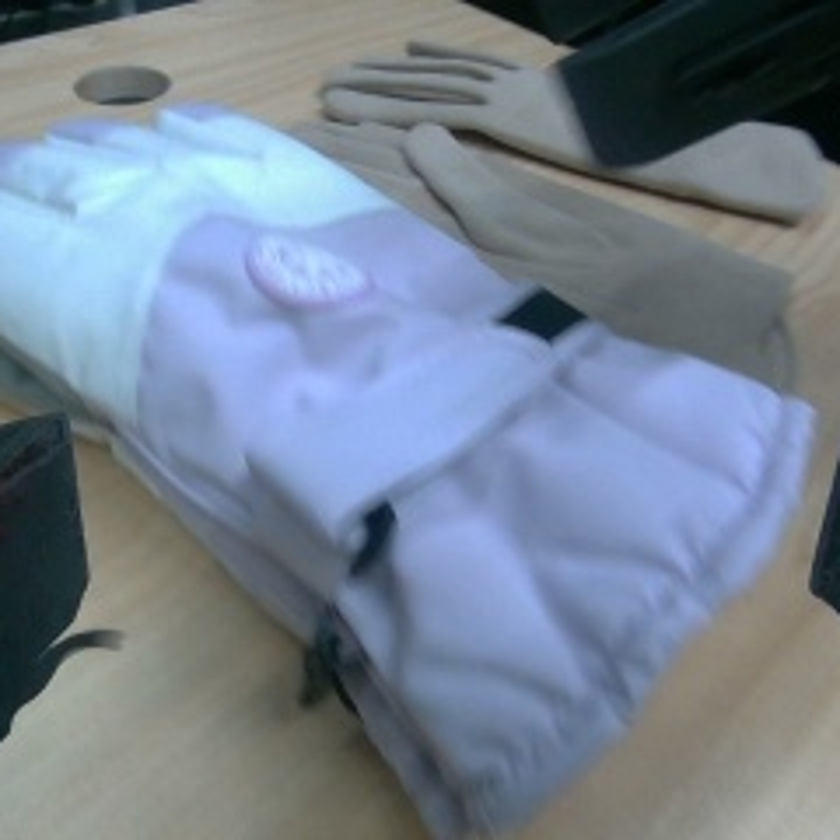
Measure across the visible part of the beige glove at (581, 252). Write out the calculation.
Real size: about 24.0 cm
Endpoints: (292, 131), (789, 339)
Apparent size = sqrt((789 - 292)^2 + (339 - 131)^2) = 539 px
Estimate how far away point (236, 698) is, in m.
0.182
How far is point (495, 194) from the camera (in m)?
0.323
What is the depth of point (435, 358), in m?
0.160
